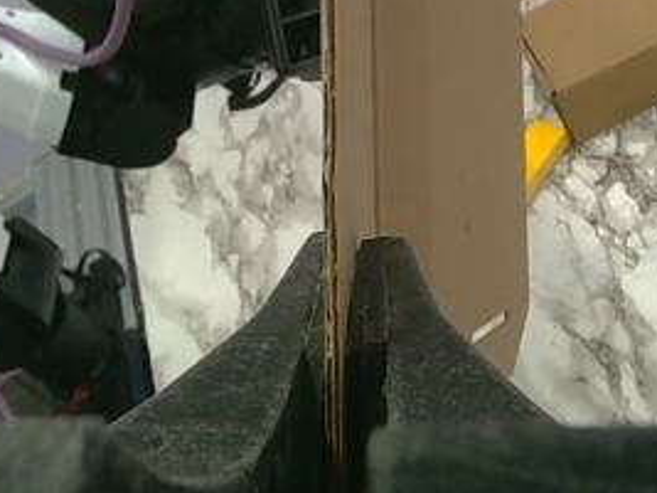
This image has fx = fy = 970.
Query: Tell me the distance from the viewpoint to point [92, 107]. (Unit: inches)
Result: Around 21in.
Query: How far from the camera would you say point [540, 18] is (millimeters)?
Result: Around 693mm.
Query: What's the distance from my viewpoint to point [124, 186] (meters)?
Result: Around 0.93m.
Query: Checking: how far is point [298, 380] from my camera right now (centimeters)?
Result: Around 9cm.
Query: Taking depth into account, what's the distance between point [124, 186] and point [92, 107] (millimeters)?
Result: Around 398mm.
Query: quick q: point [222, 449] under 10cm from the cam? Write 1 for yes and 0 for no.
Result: 1
